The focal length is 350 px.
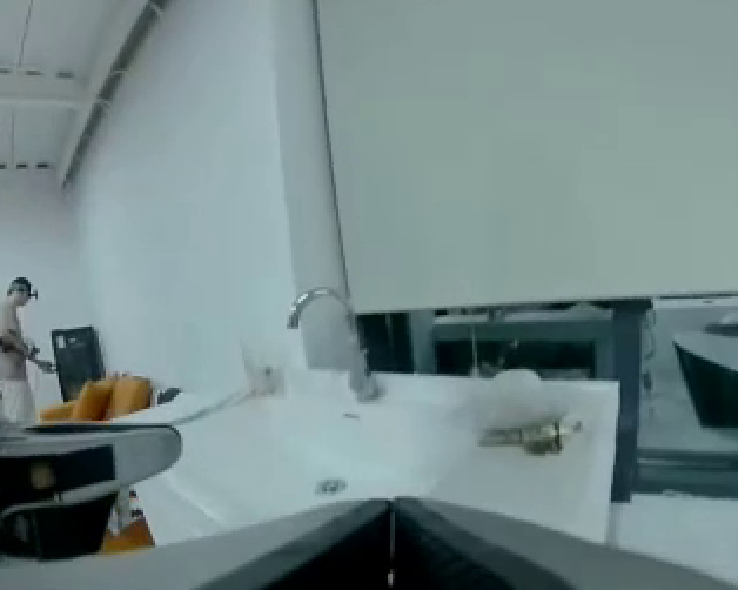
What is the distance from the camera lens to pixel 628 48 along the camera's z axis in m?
0.545

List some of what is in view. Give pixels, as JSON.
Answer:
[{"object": "person", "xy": [8, 311]}]

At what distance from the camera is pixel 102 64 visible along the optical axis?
5.821 ft

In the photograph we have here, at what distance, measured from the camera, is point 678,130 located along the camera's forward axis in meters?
0.516

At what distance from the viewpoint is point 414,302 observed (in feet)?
3.097

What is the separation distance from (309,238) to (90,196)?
268.6 centimetres

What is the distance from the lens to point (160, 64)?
4.852ft

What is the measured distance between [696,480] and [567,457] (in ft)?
2.005

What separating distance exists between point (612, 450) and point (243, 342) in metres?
1.088

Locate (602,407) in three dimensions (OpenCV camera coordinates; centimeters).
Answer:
(37.3, 17.9, 48.2)

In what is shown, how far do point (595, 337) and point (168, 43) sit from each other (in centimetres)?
227.7

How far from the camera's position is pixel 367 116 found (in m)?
0.973

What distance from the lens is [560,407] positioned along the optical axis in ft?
1.480

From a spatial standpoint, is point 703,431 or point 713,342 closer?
point 703,431

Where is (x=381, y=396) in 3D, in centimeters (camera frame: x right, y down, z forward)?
(2.7, 22.4, 76.3)

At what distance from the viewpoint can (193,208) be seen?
130.7 centimetres

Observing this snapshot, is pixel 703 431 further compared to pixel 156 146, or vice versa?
pixel 156 146

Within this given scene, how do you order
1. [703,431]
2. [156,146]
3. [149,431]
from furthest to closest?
[156,146], [703,431], [149,431]
